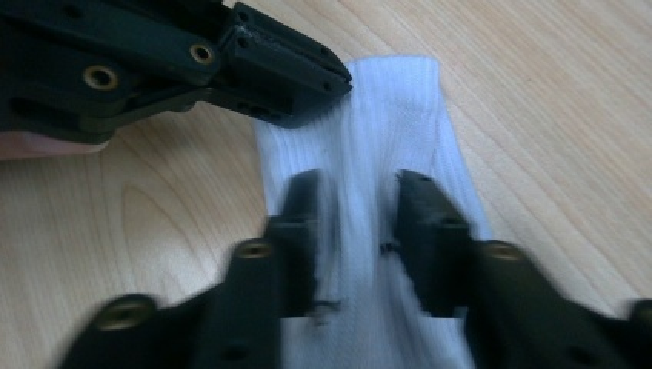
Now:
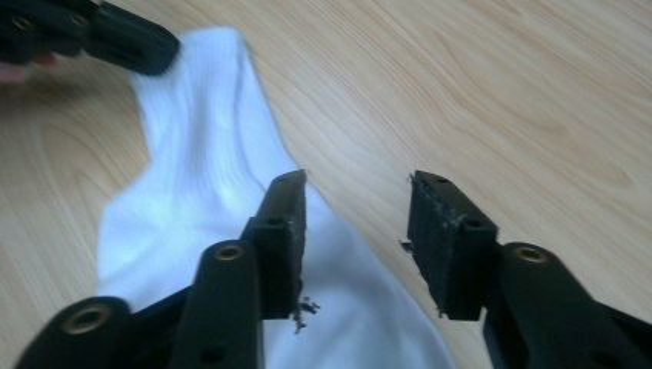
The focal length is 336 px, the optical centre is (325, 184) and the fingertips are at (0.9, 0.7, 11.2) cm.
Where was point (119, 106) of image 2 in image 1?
[230, 167]
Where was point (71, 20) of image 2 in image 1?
[190, 55]
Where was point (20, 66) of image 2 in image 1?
[94, 144]
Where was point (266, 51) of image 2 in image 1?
[470, 97]
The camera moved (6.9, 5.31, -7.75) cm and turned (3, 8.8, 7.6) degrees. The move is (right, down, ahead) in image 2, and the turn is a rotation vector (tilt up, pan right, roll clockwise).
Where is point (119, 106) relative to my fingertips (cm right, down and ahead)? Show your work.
In image 1: (230, 167)
Lens distortion: small
With the camera's turn undone = (230, 167) rotated by (-3, -8.8, -7.6) degrees = (171, 201)
Disparity in y = 201 − 106 = 95 px
Pixels from centre = 201 − 184 = 17 px
Depth = (focal length × move down − pixels from centre × move ahead) ÷ disparity = (336 × 5.31 − 17 × (-7.75)) ÷ 95 = (1784.16 − (-131.75)) ÷ 95 = 1915.91 ÷ 95 = 20.2 cm
Right of the camera ≈ -12.6 cm
Down from the camera ≈ -4.7 cm
Offset = (right, down, depth) − fingertips = (-12.6, -4.7, 20.2) − (0.9, 0.7, 11.2) = (-13.5, -5.4, 9.0) cm
Between the fingers? no
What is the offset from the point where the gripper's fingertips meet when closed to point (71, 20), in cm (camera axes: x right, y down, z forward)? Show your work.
In image 1: (190, 55)
Lens distortion: small
With the camera's turn undone = (190, 55) rotated by (-3, -8.8, -7.6) degrees = (113, 89)
Disparity in y = 89 − 20 = 69 px
Pixels from centre = 89 − 184 = -95 px
Depth = (focal length × move down − pixels from centre × move ahead) ÷ disparity = (336 × 5.31 − (-95) × (-7.75)) ÷ 69 = (1784.16 − 736.25) ÷ 69 = 1047.91 ÷ 69 = 15.2 cm
Right of the camera ≈ -11.7 cm
Down from the camera ≈ -7.4 cm
Offset = (right, down, depth) − fingertips = (-11.7, -7.4, 15.2) − (0.9, 0.7, 11.2) = (-12.6, -8.1, 4.0) cm
Between the fingers? no
